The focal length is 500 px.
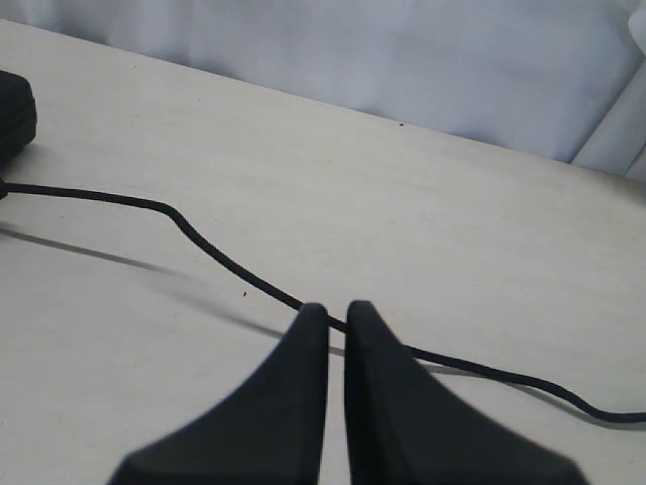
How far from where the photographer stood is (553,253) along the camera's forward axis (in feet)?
1.75

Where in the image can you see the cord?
(202, 243)

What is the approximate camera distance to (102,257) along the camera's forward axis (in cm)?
36.4

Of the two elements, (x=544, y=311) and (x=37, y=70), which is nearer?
(x=544, y=311)

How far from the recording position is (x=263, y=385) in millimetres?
78

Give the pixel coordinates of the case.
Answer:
(15, 106)

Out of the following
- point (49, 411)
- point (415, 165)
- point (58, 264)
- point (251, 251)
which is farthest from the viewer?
point (415, 165)

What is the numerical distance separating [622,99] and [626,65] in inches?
1.91

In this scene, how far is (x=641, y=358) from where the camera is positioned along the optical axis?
0.43 meters

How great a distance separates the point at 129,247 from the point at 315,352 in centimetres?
32.3

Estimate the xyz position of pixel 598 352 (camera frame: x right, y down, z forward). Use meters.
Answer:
(0.231, 0.108, 0.421)

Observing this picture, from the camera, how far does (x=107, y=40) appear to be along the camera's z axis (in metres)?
0.67

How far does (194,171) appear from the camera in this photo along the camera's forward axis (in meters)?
0.48

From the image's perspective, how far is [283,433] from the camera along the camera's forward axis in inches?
2.47

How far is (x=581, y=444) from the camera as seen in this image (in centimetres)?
34.0

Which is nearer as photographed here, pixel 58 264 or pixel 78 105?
pixel 58 264

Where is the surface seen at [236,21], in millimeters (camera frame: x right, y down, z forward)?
(-112, -263, 654)

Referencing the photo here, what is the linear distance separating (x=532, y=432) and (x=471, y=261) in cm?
17.7
